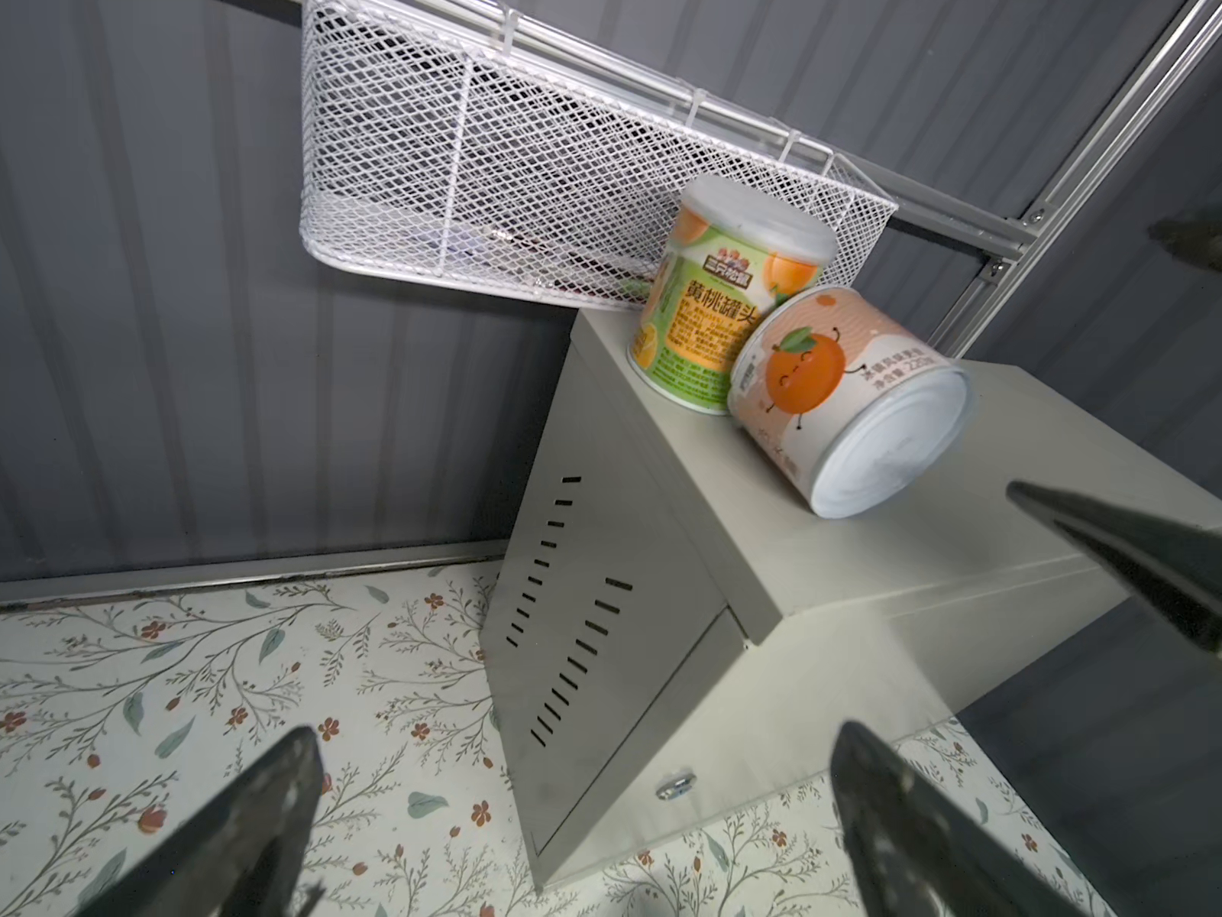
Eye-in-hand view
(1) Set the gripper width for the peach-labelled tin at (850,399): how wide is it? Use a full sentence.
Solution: Edge to edge, the peach-labelled tin at (850,399) spans 0.092 metres.
